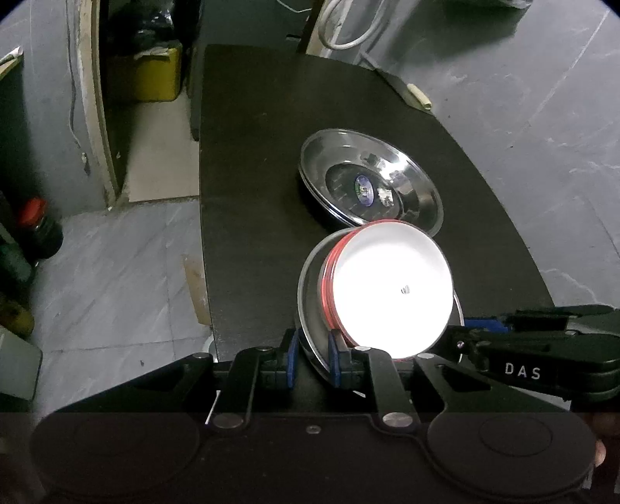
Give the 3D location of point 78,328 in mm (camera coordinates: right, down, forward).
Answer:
(-819, 210, 742)

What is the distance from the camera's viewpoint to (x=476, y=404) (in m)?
0.061

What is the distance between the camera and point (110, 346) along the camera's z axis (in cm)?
76.1

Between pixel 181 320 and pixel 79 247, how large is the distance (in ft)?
1.814

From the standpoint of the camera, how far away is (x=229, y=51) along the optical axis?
433 mm

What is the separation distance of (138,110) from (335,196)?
67.52 inches

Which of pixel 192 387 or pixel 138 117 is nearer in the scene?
pixel 192 387

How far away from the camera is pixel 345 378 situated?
0.341ft

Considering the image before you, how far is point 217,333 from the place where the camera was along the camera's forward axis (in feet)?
0.631

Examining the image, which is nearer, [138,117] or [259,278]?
[259,278]

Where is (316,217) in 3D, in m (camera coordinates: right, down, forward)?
(0.001, -0.047, 0.274)

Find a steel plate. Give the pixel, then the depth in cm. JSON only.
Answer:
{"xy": [310, 299], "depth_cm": 16.8}

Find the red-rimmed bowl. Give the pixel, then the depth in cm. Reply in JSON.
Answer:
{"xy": [390, 293], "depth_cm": 17.3}

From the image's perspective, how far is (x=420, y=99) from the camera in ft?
1.806

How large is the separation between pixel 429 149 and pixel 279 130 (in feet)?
0.872

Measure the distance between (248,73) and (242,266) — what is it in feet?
1.211

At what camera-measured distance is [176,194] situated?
112.1 cm

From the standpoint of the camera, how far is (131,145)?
3.847ft
